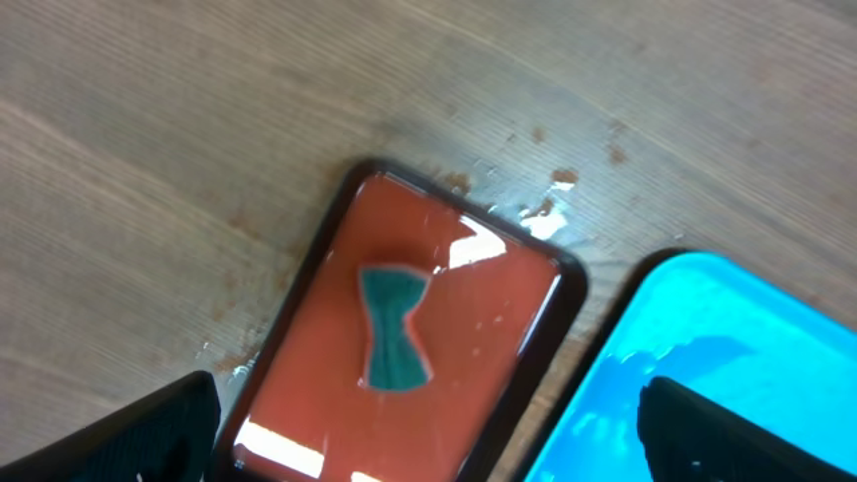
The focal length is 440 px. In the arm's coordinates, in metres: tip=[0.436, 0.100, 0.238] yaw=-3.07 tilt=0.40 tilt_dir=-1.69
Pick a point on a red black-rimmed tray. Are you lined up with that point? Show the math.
Red black-rimmed tray: pixel (402, 241)
Going straight down, the gripper lands at: (405, 270)
Gap right in the image ≈ -0.003 m
Gap up in the image ≈ 0.018 m
Image right, in the arm's axes = (cos(yaw), sin(yaw)) = (cos(-3.07), sin(-3.07)) = (-0.997, -0.072)
Image up, in the arm's axes = (-sin(yaw), cos(yaw)) = (0.072, -0.997)
Move = gap right * image right + gap up * image up = -0.003 * (-0.997, -0.072) + 0.018 * (0.072, -0.997) = (0.004, -0.018) m
Target = tip + move = (0.436, 0.100) + (0.004, -0.018) = (0.440, 0.082) m
Length of the move = sqrt(0.004^2 + (-0.018)^2) = 0.018 m
Lined up (within 0.02 m)? 0.018 < 0.02, so yes
